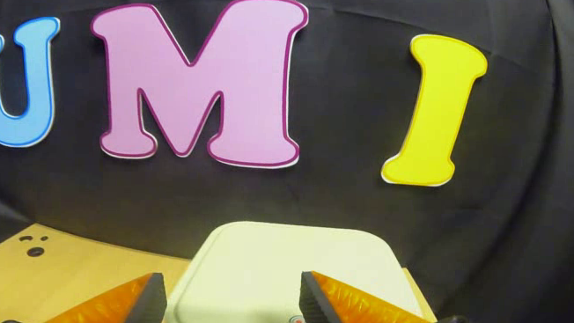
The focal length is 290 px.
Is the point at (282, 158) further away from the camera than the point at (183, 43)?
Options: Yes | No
Yes
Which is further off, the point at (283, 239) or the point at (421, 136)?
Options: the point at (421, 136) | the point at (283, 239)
the point at (421, 136)
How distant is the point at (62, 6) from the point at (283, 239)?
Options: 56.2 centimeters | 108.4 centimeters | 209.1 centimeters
56.2 centimeters
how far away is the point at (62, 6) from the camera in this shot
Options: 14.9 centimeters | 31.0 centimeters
31.0 centimeters
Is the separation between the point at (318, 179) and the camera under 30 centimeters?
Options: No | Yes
No
